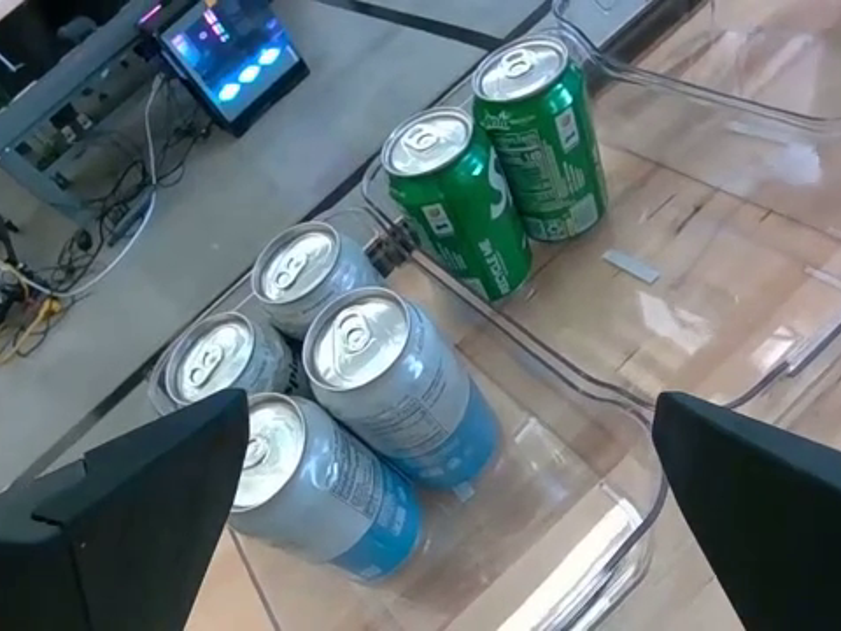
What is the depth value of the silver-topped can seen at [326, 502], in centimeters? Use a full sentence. Measured from the camera, the silver-topped can seen at [326, 502] is 24.9 centimeters away.
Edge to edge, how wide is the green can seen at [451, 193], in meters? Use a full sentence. Side to side, the width of the green can seen at [451, 193] is about 0.059 meters.
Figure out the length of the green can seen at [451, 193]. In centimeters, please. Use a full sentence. The estimate for the length of the green can seen at [451, 193] is 12.7 centimeters.
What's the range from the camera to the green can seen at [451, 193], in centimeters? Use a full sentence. Looking through the camera, the green can seen at [451, 193] is about 31.3 centimeters away.
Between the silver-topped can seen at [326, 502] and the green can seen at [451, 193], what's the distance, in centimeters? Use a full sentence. distance from the silver-topped can seen at [326, 502] to the green can seen at [451, 193] is roughly 17.4 centimeters
